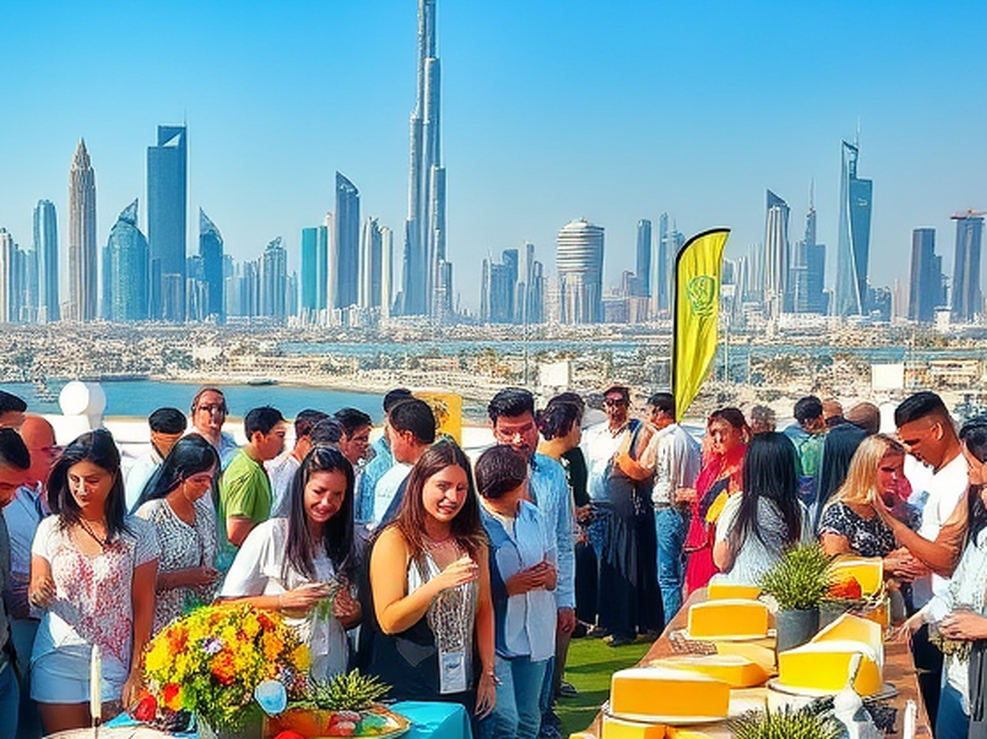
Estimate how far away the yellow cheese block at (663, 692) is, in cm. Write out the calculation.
Edges: (610, 691), (729, 701)
True size ≈ 30.7 cm
Size in the image = √((729 - 610)² + (701 - 691)²) = 119 px
Focal length ≈ 1340 px
Depth = focal length × true size / size in the image = 1340 × 30.7 / 119 = 345.7 cm
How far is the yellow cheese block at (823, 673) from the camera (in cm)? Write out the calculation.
Edges: (778, 663), (880, 672)
True size ≈ 30.2 cm
Size in the image = √((880 - 778)² + (672 - 663)²) = 102 px
Depth = focal length × true size / size in the image = 1340 × 30.2 / 102 = 396.7 cm
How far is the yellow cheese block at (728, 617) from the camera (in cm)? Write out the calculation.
Edges: (687, 620), (770, 618)
True size ≈ 28.9 cm
Size in the image = √((770 - 687)² + (620 - 618)²) = 83 px
Depth = focal length × true size / size in the image = 1340 × 28.9 / 83 = 466.6 cm
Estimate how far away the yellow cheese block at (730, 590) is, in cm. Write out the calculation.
Edges: (707, 589), (759, 589)
True size ≈ 19.9 cm
Size in the image = 759 - 707 = 52 px
Depth = focal length × true size / size in the image = 1340 × 19.9 / 52 = 512.8 cm
